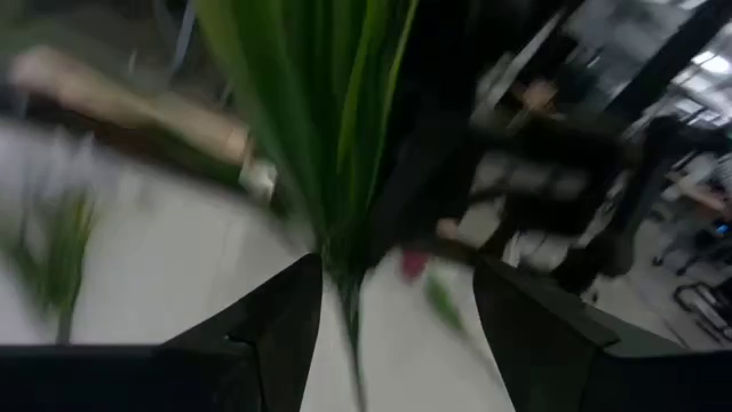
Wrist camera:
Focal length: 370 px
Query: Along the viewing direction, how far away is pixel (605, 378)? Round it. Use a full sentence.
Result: From the lens, pixel (605, 378) is about 0.06m away.
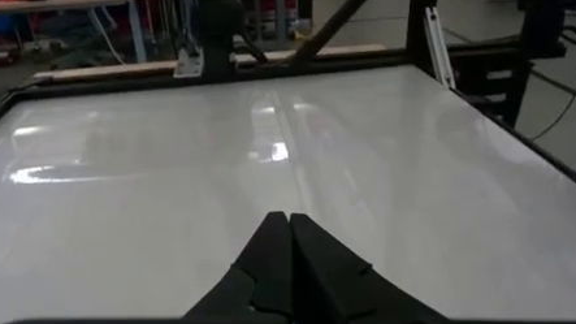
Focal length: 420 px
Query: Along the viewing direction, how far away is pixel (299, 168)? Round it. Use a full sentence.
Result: From the lens, pixel (299, 168) is about 0.50m away.
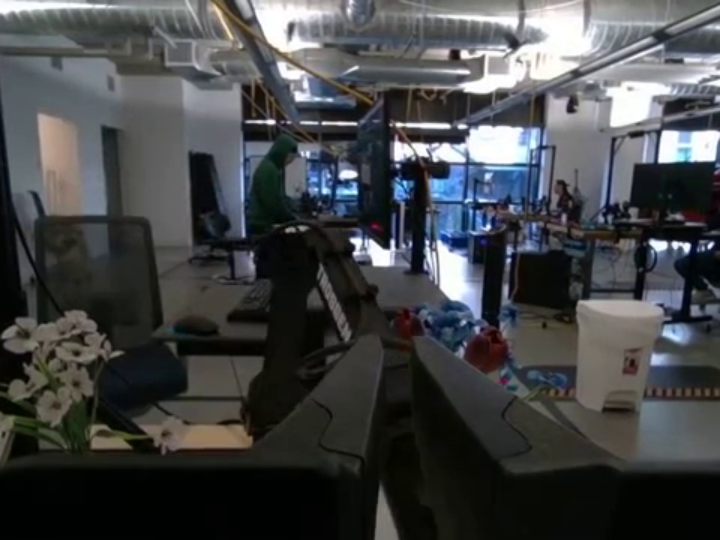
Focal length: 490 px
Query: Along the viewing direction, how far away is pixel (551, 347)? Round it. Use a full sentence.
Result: From the lens, pixel (551, 347) is about 4.03m away.
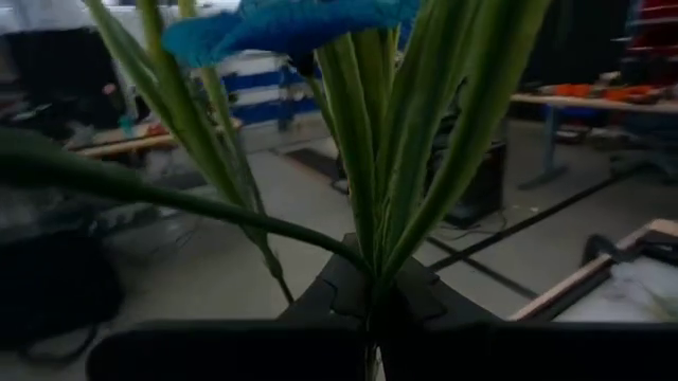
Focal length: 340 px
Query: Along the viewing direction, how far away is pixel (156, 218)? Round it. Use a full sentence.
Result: From the lens, pixel (156, 218) is about 2.94m away.
